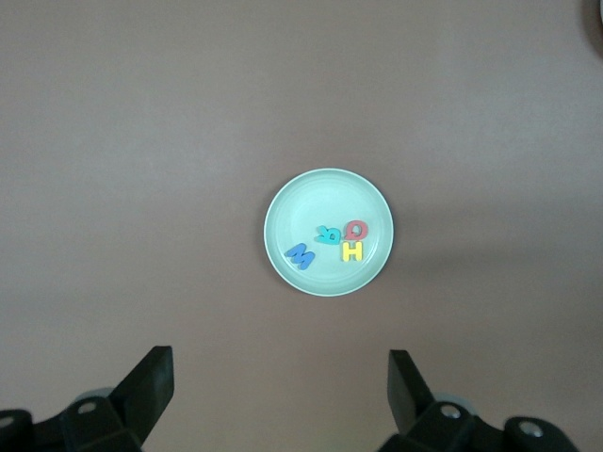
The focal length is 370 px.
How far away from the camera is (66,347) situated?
1.988ft

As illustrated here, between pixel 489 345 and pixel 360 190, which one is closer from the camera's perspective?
pixel 360 190

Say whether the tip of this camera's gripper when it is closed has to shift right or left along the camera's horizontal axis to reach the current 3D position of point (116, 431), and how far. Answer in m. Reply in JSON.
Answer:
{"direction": "left", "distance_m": 0.041}

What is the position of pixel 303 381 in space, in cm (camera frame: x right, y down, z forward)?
(-0.1, 26.0, 62.3)

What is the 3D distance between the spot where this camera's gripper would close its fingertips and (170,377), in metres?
0.047

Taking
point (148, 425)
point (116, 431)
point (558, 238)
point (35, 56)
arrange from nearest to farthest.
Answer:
point (116, 431)
point (148, 425)
point (35, 56)
point (558, 238)

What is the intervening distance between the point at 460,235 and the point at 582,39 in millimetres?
348

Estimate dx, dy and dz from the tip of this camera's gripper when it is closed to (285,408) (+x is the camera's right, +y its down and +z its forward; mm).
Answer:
(-23, 246, 465)

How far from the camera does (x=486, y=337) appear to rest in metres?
0.618

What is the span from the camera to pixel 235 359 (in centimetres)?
61.5

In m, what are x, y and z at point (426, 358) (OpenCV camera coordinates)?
(0.208, 0.219, 0.620)

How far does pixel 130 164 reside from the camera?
0.567 metres

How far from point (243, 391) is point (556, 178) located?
0.625m

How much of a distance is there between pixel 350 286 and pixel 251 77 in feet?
1.169

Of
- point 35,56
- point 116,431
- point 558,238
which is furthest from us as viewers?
point 558,238

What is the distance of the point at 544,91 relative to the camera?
0.564 metres

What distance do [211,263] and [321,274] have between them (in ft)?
0.587

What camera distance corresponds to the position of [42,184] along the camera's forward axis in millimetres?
568

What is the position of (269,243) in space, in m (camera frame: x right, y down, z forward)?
(-0.053, 0.021, 0.566)

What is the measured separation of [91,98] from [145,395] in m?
0.567

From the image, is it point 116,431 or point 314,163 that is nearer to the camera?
point 116,431

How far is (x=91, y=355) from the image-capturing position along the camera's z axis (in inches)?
23.97

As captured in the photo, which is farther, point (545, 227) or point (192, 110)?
point (545, 227)

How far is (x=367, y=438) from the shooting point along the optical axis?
640 millimetres

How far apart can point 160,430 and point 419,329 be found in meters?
0.481

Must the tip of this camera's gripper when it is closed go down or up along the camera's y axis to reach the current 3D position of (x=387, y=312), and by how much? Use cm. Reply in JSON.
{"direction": "down", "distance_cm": 7.5}

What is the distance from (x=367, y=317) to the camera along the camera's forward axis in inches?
23.97
